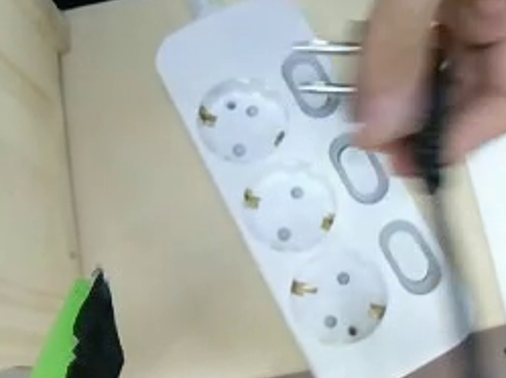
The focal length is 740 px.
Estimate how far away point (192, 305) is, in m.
0.322
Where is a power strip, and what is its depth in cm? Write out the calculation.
Location: (346, 250)
Edge pixels: (215, 8), (409, 372)
Span in pixels = √((409 - 215)² + (372 - 8)²) = 412 px
Real span ≈ 17.6 cm
Distance from the camera = focal length × real span / span in pixels = 740 × 17.6 / 412 = 31.6 cm
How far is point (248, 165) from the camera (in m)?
0.302
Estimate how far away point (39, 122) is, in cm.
30.9
